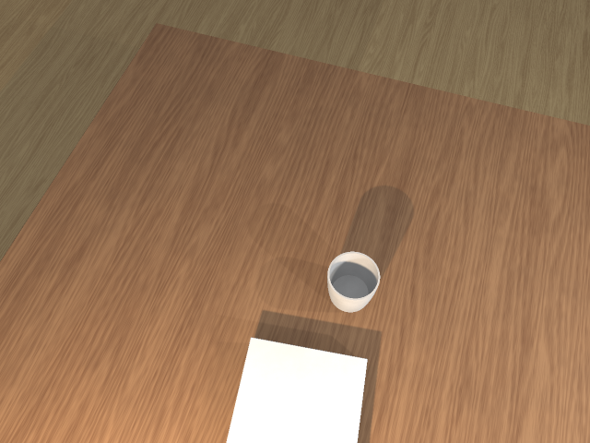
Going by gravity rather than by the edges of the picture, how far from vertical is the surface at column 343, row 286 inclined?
90 deg
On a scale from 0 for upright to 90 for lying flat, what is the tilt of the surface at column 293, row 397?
90 deg
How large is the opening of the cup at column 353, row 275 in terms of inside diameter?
6.9 centimeters
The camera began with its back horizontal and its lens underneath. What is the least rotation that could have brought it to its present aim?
29 deg
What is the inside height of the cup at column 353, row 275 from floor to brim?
6.8 centimeters
